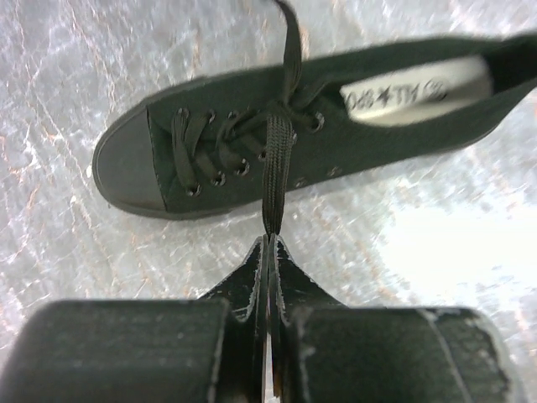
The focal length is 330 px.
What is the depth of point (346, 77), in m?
0.17
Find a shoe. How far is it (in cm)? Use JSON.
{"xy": [181, 157], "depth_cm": 18.8}
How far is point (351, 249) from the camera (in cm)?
22.0
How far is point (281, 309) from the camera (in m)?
0.07
